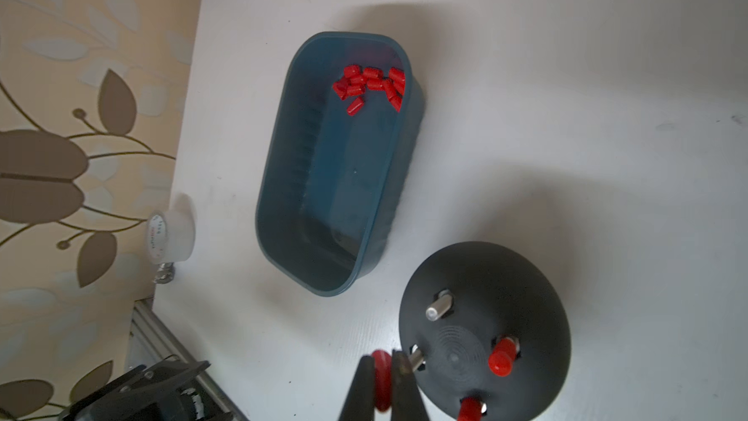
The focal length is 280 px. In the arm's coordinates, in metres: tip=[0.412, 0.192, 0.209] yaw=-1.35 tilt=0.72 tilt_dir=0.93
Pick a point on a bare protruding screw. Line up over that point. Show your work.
Bare protruding screw: pixel (437, 309)
Going straight down, the gripper lands at: (453, 308)
Gap right in the picture ≈ -0.007 m
Gap up in the picture ≈ 0.001 m
Picture right, in the arm's axes = (cos(yaw), sin(yaw)) = (cos(-1.35), sin(-1.35)) = (0.219, -0.976)
Picture up, in the arm's axes = (-sin(yaw), cos(yaw)) = (0.976, 0.219)
Move = gap right × picture right + gap up × picture up = -0.007 × (0.219, -0.976) + 0.001 × (0.976, 0.219) = (-0.001, 0.007) m
Goal = tip + move = (0.412, 0.192) + (-0.001, 0.007) = (0.411, 0.199) m
Length of the move = √((-0.001)² + 0.007²) = 0.007 m
Lined up before the move (within 0.02 m)? 0.007 < 0.02, so yes
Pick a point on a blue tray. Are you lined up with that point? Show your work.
Blue tray: pixel (336, 165)
Going straight down, the gripper lands at: (453, 308)
Gap right in the picture ≈ -0.182 m
Gap up in the picture ≈ 0.122 m
Picture right, in the arm's axes = (cos(yaw), sin(yaw)) = (cos(-1.35), sin(-1.35)) = (0.219, -0.976)
Picture up, in the arm's axes = (-sin(yaw), cos(yaw)) = (0.976, 0.219)
Move = gap right × picture right + gap up × picture up = -0.182 × (0.219, -0.976) + 0.122 × (0.976, 0.219) = (0.079, 0.204) m
Goal = tip + move = (0.412, 0.192) + (0.079, 0.204) = (0.491, 0.396) m
Length of the move = √(0.079² + 0.204²) = 0.219 m
Lined up (within 0.02 m)? 0.219 ≥ 0.02, so no
